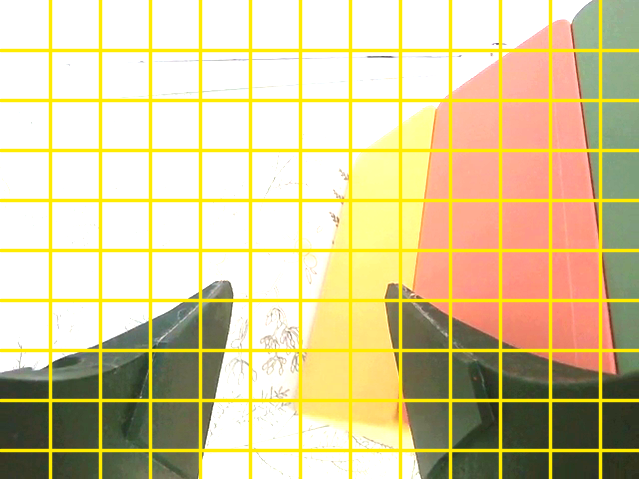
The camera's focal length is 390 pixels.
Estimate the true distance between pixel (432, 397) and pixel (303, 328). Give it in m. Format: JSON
{"estimate_m": 0.139}
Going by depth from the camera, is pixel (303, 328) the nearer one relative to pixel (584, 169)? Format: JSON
{"estimate": false}
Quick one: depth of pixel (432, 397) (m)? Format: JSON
{"estimate_m": 0.094}
